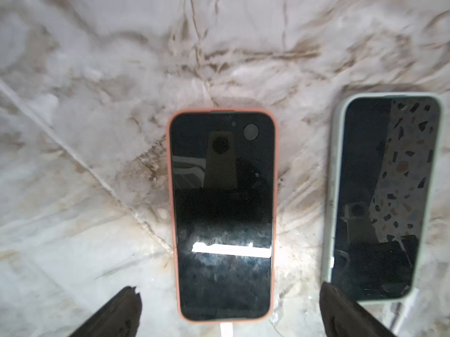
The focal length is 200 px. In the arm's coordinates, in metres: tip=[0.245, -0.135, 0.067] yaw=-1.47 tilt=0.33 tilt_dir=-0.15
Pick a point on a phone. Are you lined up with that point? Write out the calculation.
Phone: at (222, 149)
Spot straight below the gripper: (224, 248)
Offset right in the picture ≈ 0.000 m
Offset up in the picture ≈ 0.065 m
Picture right, in the arm's axes = (cos(yaw), sin(yaw)) = (cos(-1.47), sin(-1.47)) = (0.101, -0.995)
Picture up, in the arm's axes = (-sin(yaw), cos(yaw)) = (0.995, 0.101)
Move = offset right × picture right + offset up × picture up = 0.000 × (0.101, -0.995) + 0.065 × (0.995, 0.101) = (0.065, 0.007) m
New position = tip + move = (0.245, -0.135) + (0.065, 0.007) = (0.310, -0.128) m
Distance to move = √(0.065² + 0.007²) = 0.065 m
Lined up (within 0.02 m)? 0.065 ≥ 0.02, so no
